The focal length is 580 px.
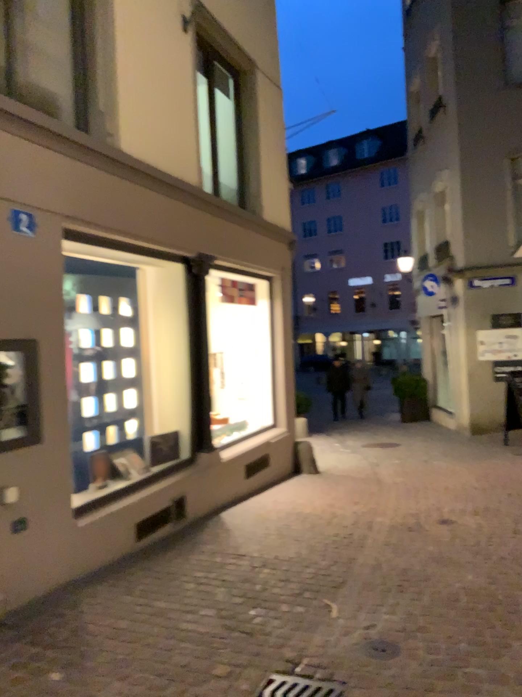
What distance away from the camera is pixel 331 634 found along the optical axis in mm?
3084

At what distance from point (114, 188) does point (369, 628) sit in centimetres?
344

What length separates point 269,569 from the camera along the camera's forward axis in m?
4.07

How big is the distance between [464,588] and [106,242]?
3.43 meters

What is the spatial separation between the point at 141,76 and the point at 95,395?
265 cm

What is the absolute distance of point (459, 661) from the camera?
2764mm

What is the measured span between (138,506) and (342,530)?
175cm

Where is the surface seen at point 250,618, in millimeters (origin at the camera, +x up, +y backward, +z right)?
(-1568, -3289, -55)

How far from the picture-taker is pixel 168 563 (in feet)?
13.8

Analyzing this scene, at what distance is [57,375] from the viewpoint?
375 centimetres

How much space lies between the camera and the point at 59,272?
381cm

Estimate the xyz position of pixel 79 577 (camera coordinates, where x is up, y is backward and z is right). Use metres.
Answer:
(-1.58, -3.90, -1.21)

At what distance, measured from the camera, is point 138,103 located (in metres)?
4.73

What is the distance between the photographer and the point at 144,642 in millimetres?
3021

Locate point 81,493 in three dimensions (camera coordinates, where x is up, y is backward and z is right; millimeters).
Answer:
(-1208, -4621, -1419)

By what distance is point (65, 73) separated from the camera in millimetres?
4312

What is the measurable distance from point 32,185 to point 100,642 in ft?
8.72
